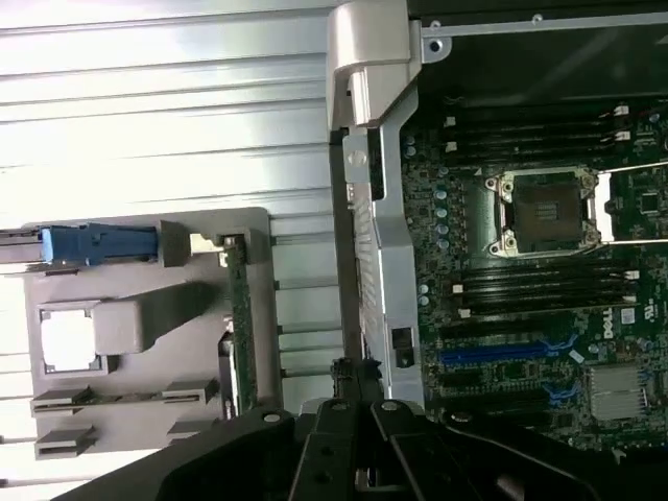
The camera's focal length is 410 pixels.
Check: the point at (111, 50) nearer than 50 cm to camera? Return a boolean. true
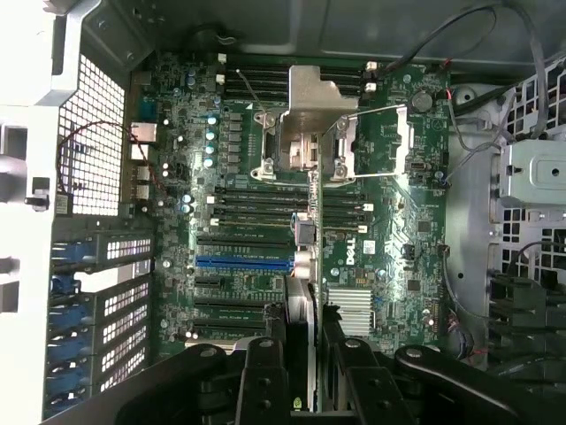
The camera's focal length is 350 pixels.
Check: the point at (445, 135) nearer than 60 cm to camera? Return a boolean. true
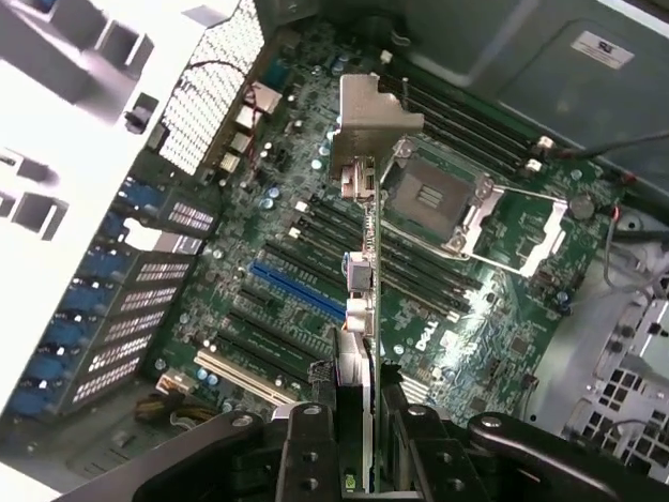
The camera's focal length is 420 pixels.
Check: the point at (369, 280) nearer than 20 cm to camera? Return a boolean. true
